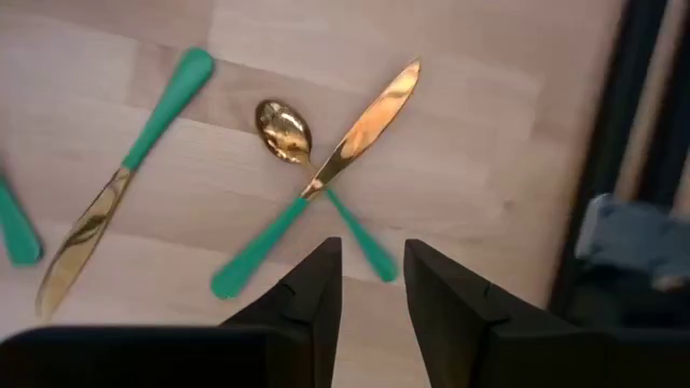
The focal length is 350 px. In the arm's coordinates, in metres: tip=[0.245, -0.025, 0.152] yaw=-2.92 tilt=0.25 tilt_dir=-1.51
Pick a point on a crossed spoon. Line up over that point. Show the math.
Crossed spoon: pixel (283, 132)
Going straight down, the gripper lands at: (347, 191)
Error right in the picture ≈ -0.050 m
Error up in the picture ≈ 0.047 m
Picture right, in the arm's axes = (cos(yaw), sin(yaw)) = (cos(-2.92), sin(-2.92)) = (-0.976, -0.220)
Picture up, in the arm's axes = (-sin(yaw), cos(yaw)) = (0.220, -0.976)
Move = error right * picture right + error up * picture up = -0.050 * (-0.976, -0.220) + 0.047 * (0.220, -0.976) = (0.059, -0.035) m
New position = tip + move = (0.245, -0.025) + (0.059, -0.035) = (0.304, -0.060) m
Length of the move = sqrt(0.059^2 + (-0.035)^2) = 0.069 m
Lined up already (within 0.02 m)? 0.069 >= 0.02, so no
